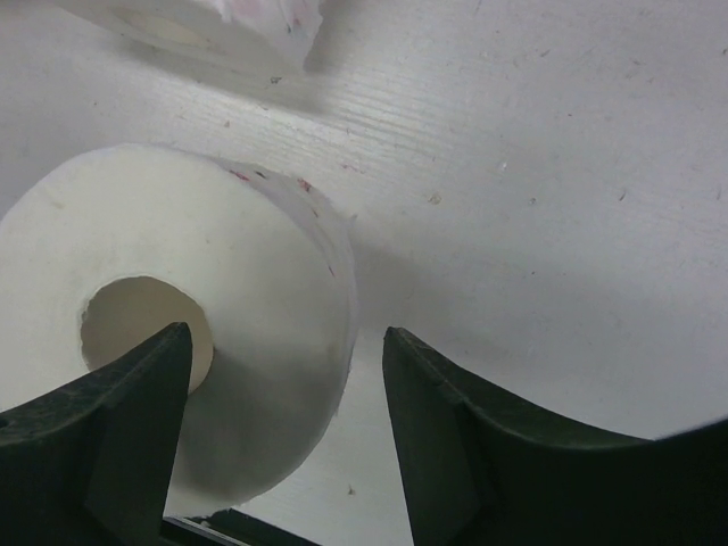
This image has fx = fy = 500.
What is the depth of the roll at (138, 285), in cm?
14.0
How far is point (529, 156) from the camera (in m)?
0.222
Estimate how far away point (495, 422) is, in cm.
7.5
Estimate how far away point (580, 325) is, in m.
0.230
